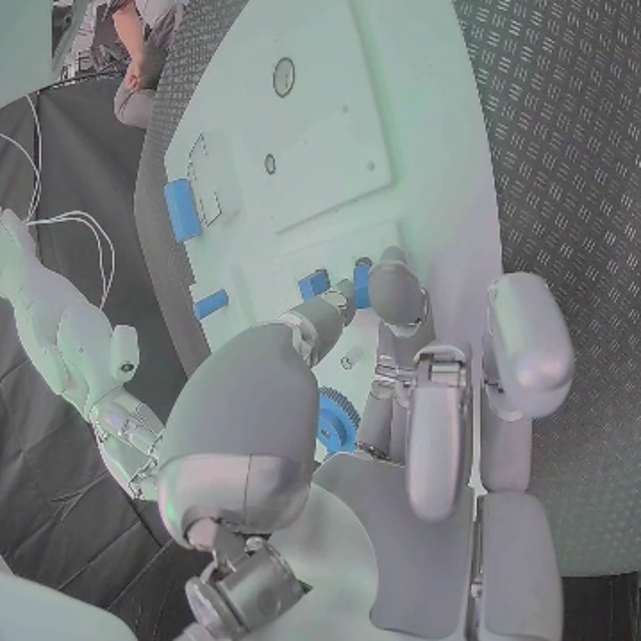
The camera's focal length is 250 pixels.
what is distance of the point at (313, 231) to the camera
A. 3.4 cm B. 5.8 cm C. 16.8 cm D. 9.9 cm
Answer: C
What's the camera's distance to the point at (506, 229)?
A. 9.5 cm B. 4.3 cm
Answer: A
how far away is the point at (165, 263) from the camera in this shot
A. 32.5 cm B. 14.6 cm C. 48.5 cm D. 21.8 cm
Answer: C
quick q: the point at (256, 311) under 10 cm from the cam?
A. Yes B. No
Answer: B
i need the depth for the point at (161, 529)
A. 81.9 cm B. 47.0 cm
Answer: A
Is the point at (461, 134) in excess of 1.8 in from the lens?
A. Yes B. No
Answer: A
